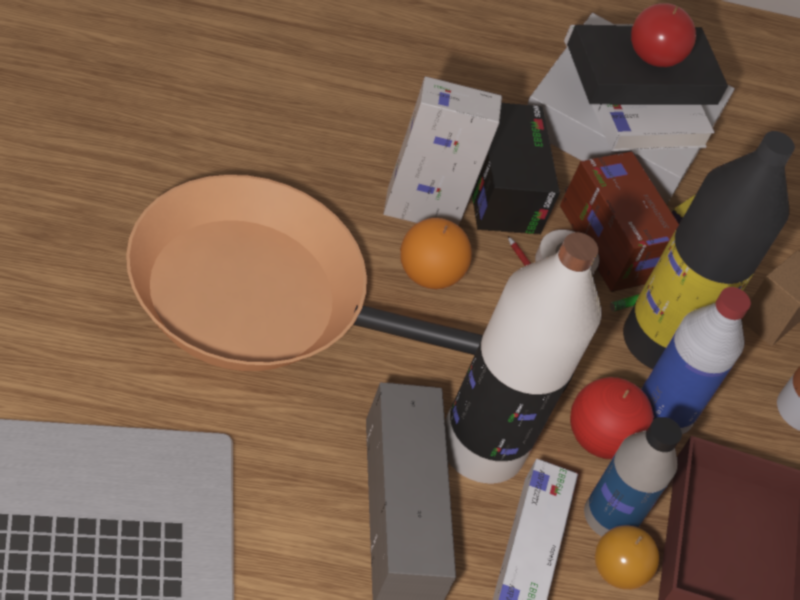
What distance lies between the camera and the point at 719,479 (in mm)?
1627

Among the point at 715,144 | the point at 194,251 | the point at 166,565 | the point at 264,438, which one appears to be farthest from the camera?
the point at 715,144

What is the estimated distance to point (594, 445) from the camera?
5.162 ft

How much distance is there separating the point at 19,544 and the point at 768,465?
72.8 cm

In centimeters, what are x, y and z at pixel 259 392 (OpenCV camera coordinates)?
(-13.6, 9.0, 156.9)

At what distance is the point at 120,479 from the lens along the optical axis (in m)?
1.46

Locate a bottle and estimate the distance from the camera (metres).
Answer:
(634, 477), 1.477 metres

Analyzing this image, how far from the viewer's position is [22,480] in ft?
4.72

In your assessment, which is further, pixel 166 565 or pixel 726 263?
pixel 726 263

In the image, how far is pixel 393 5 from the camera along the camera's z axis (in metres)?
1.96

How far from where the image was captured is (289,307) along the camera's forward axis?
163.5cm

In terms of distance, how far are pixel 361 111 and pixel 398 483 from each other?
1.755 feet

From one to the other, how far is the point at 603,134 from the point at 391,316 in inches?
15.34

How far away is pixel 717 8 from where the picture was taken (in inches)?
82.61

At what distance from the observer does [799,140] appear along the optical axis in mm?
1976

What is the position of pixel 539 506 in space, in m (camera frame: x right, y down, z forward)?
(0.131, 0.194, 1.514)

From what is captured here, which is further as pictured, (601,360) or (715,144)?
(715,144)

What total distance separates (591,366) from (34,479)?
0.59 meters
